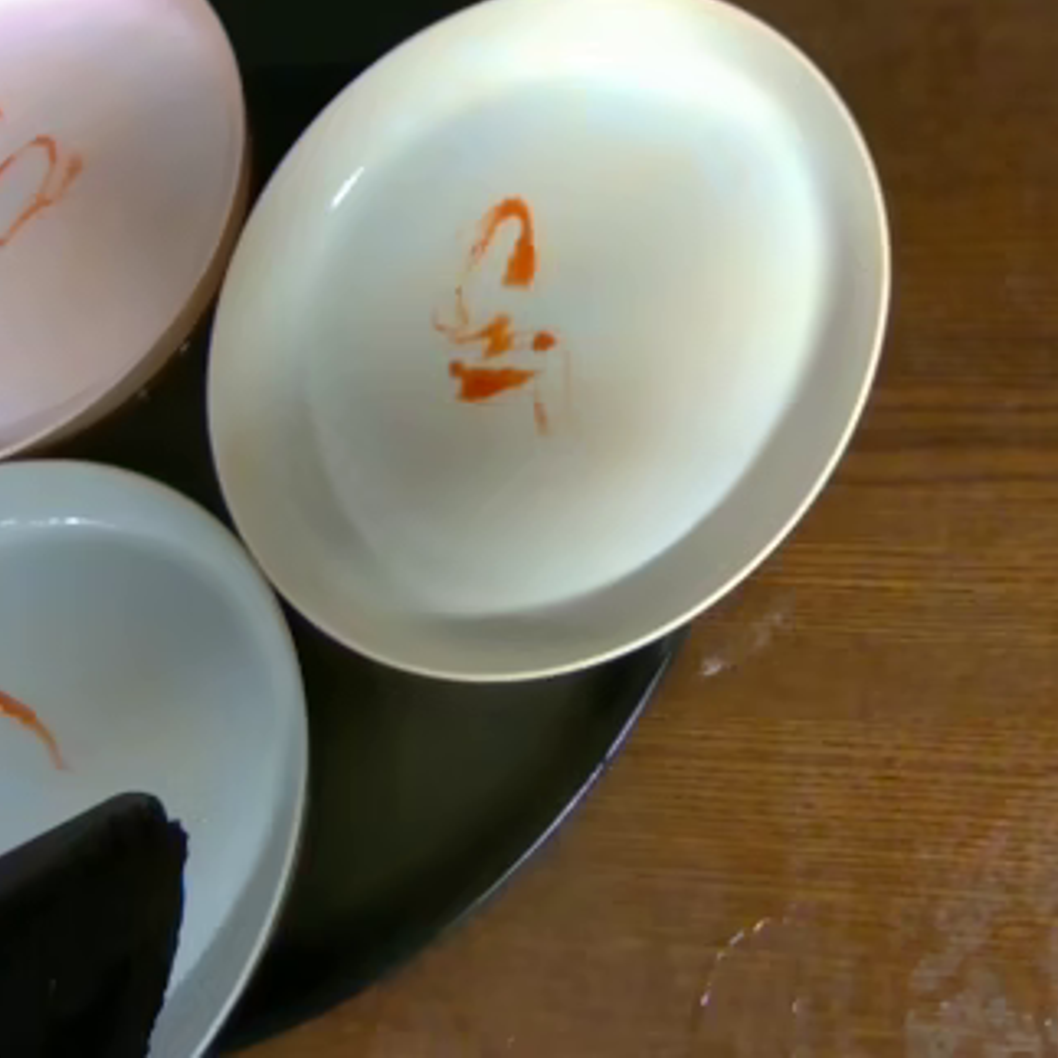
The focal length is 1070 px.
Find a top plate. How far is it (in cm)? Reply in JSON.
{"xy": [555, 299], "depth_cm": 28.5}
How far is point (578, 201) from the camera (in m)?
0.29
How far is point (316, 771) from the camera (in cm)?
27.6
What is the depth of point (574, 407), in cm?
27.5
